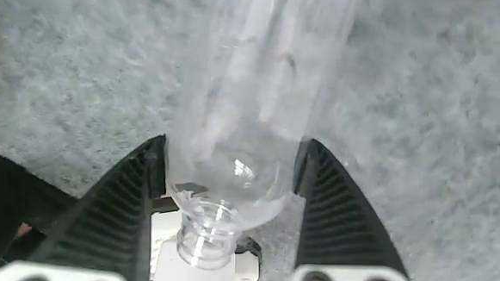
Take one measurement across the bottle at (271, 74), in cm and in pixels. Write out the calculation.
True size ≈ 6.0 cm
Edges: (197, 48), (321, 93)
Apparent size = sqrt((321 - 197)^2 + (93 - 48)^2) = 132 px
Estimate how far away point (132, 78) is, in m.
0.18
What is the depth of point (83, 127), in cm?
19.7
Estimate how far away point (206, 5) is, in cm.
15.5
